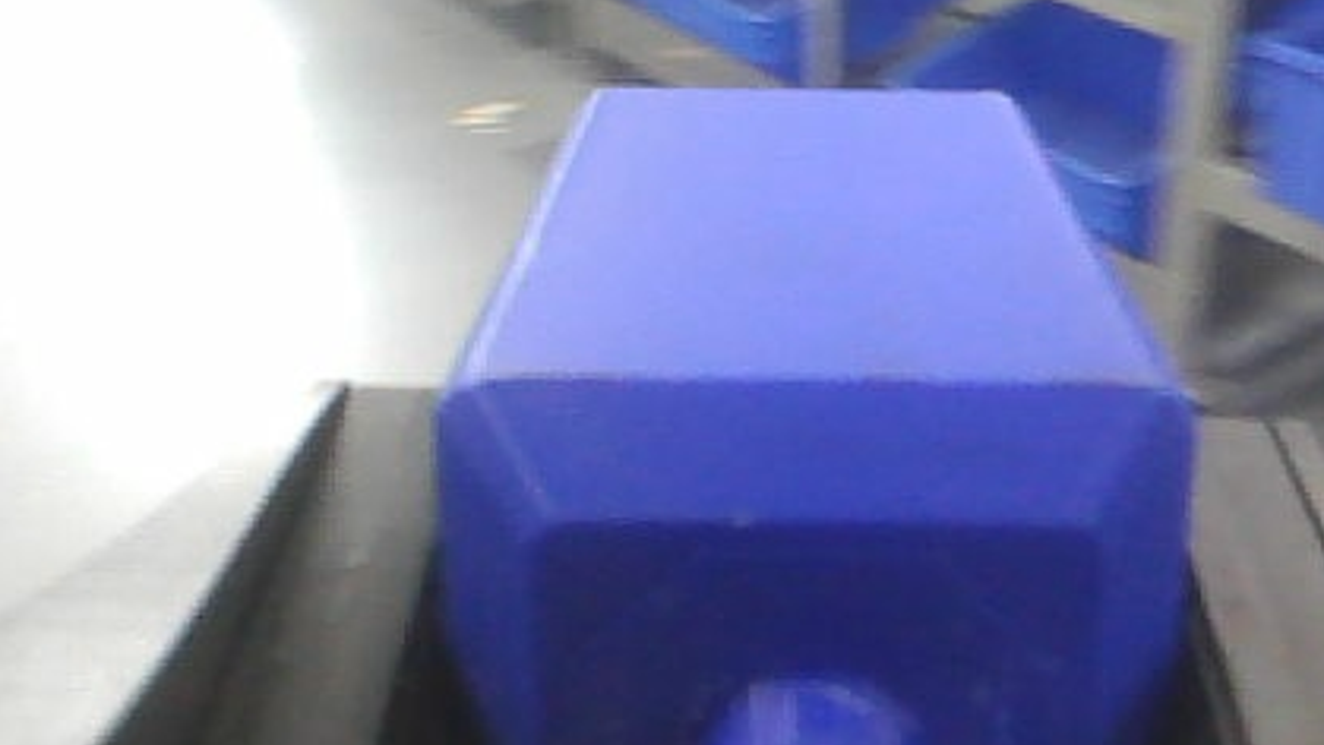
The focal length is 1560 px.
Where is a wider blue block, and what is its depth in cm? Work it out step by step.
Position in the image: (816, 427)
Edges: (443, 541), (1186, 541)
Span in pixels = 1186 − 443 = 743 px
True span ≈ 4.3 cm
Distance from the camera = focal length × true span / span in pixels = 1560 × 4.3 / 743 = 9.0 cm
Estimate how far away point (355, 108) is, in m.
2.851
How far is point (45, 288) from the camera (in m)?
2.291
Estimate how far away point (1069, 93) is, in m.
2.141
